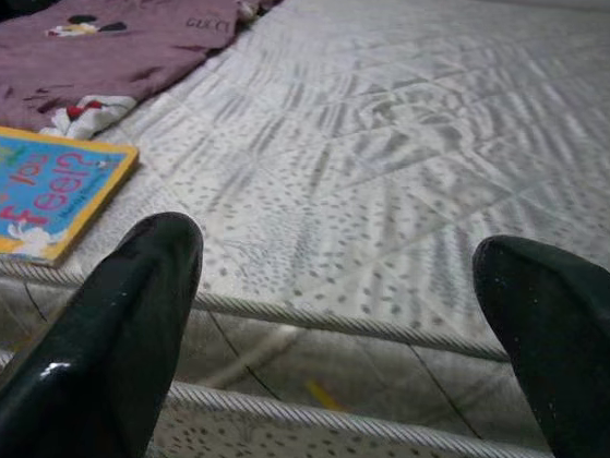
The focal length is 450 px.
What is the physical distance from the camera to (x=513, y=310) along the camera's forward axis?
8.6 centimetres

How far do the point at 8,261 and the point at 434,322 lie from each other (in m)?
0.326

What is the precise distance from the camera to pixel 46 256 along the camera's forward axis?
13.73 inches

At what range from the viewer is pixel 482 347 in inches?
12.05

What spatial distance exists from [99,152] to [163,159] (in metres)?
0.062

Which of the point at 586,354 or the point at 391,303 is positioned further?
the point at 391,303

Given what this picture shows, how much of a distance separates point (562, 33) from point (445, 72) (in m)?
0.498

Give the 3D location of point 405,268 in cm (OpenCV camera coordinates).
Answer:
(8.1, 3.2, 36.1)

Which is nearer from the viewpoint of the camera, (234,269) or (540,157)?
(234,269)

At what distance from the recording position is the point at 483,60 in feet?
2.656

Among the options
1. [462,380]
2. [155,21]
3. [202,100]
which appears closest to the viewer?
[462,380]

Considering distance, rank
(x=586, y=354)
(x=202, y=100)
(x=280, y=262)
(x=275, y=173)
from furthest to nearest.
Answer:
(x=202, y=100)
(x=275, y=173)
(x=280, y=262)
(x=586, y=354)

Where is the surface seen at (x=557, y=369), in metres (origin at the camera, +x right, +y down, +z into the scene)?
(0.041, 0.023, 0.072)

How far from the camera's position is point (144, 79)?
0.624m

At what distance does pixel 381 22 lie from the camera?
3.255 feet

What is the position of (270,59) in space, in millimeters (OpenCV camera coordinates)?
(-60, -290, 757)

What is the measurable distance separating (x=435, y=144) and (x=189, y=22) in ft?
1.885

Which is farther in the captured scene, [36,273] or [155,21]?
[155,21]

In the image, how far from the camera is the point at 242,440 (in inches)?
14.21

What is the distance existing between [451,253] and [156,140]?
351 mm

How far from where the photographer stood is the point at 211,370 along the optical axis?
12.81 inches

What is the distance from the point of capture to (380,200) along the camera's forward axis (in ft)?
1.430

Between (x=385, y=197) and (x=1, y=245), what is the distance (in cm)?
33.3
